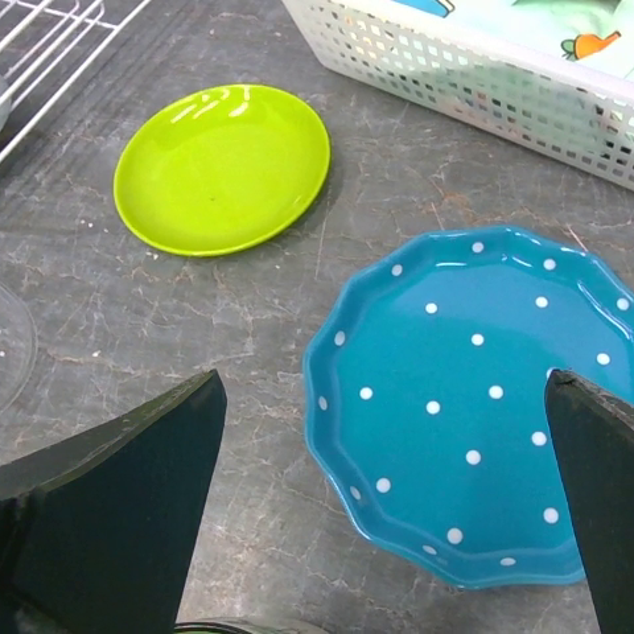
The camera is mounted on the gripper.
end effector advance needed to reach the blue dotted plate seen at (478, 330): 5 in
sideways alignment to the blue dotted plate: right 2 in
